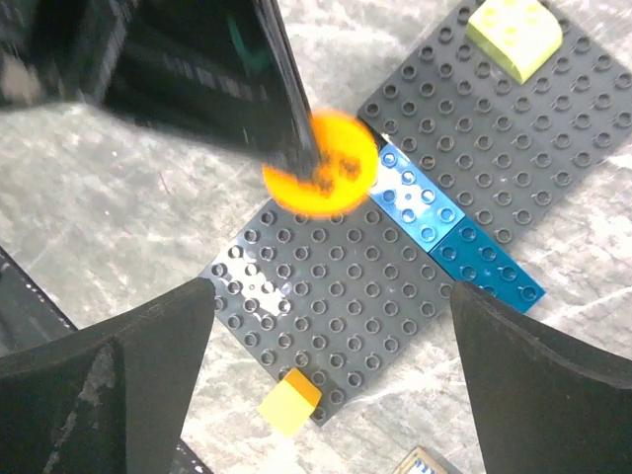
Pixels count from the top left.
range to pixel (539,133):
24.8 centimeters.
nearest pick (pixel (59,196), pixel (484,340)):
Pixel (484,340).
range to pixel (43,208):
34.1 centimeters.
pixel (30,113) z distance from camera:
34.3 centimeters.
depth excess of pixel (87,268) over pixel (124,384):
23.9 centimeters.
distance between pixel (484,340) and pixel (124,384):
8.7 centimeters.
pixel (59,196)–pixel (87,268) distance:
5.9 centimeters.
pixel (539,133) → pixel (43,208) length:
35.7 centimeters.
